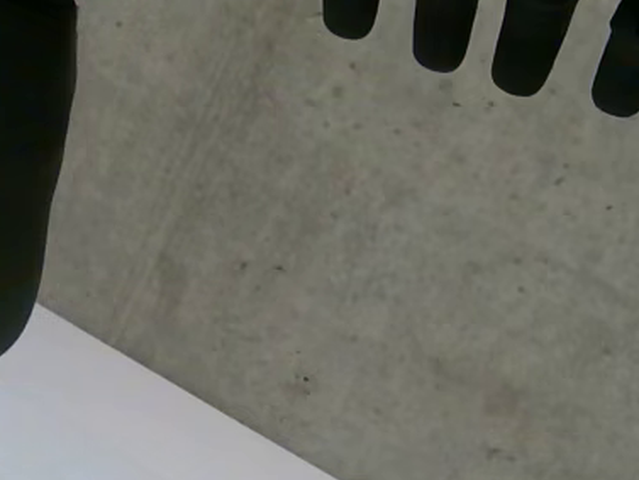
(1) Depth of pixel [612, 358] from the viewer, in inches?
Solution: It's roughly 24.4 in from the lens.
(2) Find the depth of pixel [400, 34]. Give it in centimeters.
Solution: It's about 65.8 cm away.
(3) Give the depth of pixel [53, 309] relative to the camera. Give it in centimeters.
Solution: It's about 75.4 cm away.
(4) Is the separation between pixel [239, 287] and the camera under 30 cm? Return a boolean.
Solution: false
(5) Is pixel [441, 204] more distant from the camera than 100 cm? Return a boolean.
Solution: false
